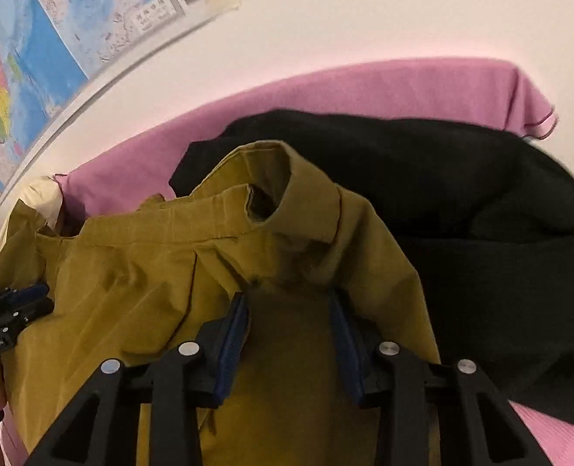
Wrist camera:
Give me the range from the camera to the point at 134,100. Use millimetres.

about 218 millimetres

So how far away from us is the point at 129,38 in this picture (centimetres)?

about 16.6 centimetres

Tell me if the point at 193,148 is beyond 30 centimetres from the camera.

no

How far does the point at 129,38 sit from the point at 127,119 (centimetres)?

about 9.5 centimetres

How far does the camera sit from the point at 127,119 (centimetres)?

about 23.6 centimetres

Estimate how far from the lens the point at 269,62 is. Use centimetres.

about 18.3 centimetres

